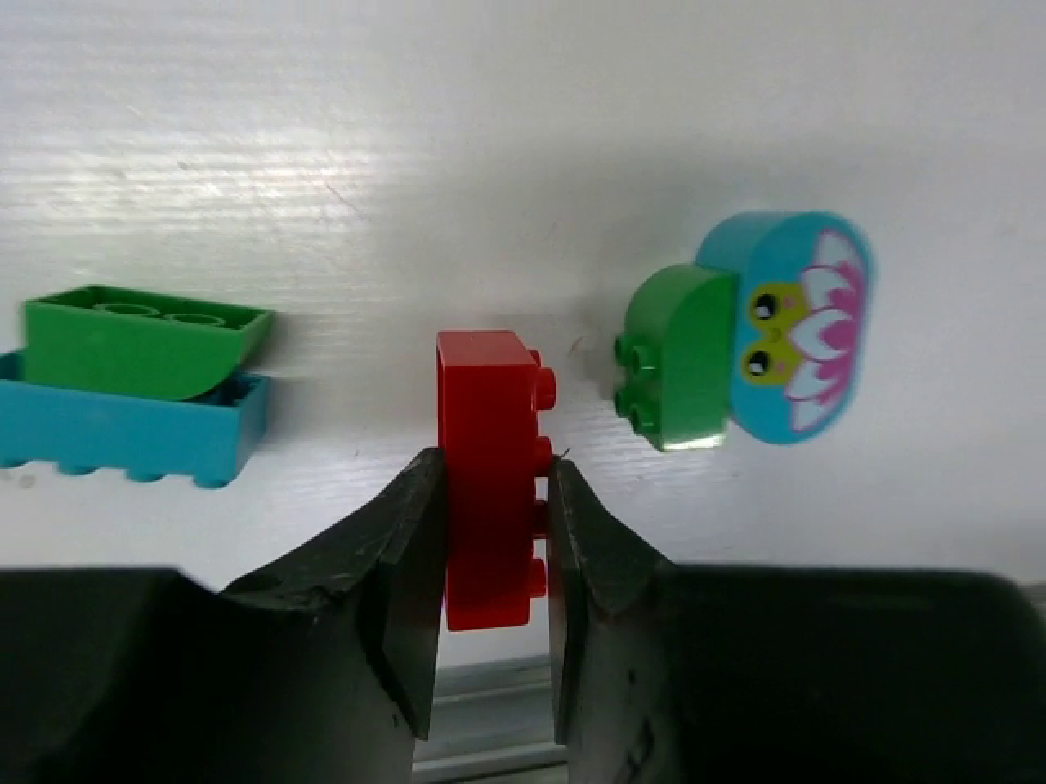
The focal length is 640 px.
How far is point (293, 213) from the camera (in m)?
0.173
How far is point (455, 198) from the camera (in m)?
0.178
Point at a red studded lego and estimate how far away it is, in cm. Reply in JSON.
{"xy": [496, 384], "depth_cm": 13.4}
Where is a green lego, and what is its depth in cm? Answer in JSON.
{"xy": [674, 350], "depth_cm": 16.6}
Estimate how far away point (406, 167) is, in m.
0.174
